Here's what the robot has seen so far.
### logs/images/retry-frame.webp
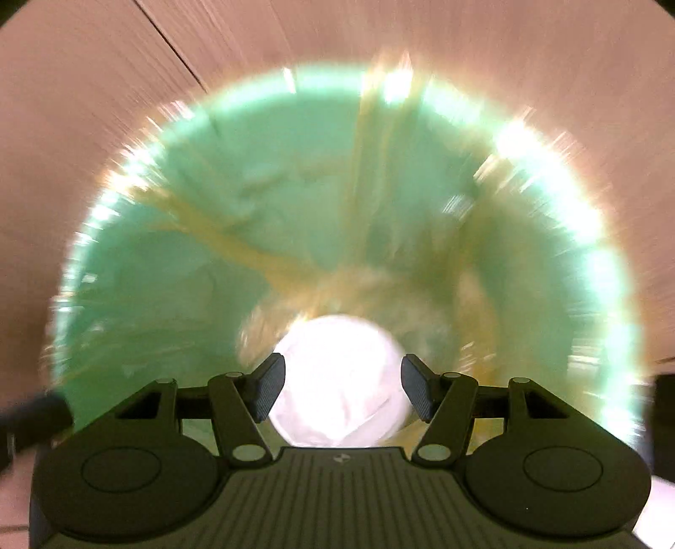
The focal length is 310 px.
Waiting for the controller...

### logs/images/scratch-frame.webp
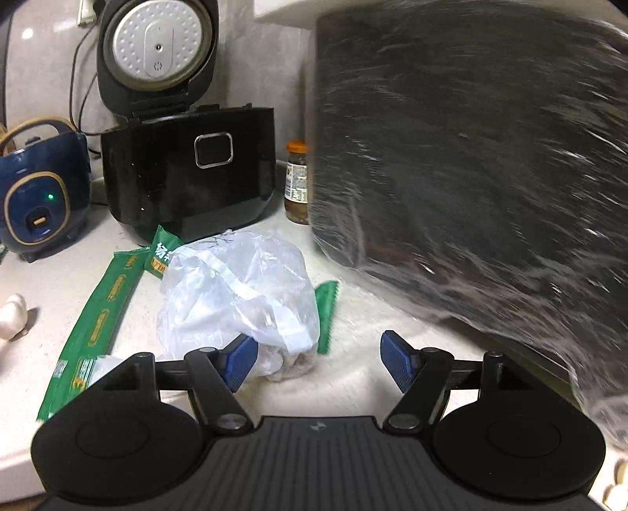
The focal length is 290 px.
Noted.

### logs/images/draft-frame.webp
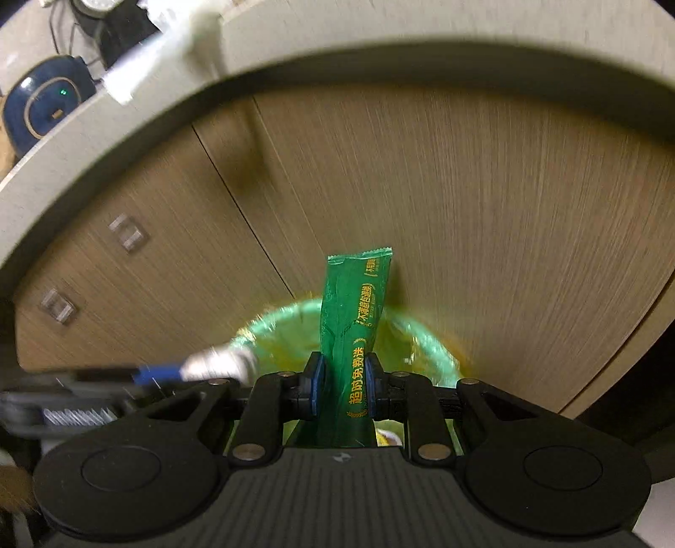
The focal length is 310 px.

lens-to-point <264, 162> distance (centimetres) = 31.0
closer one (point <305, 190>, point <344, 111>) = point <344, 111>
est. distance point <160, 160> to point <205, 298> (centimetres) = 17.7
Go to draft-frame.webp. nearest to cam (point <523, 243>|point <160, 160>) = point <523, 243>
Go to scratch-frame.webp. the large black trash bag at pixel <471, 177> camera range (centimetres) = 15.9
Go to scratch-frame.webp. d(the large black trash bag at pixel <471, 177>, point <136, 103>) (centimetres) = 58.1
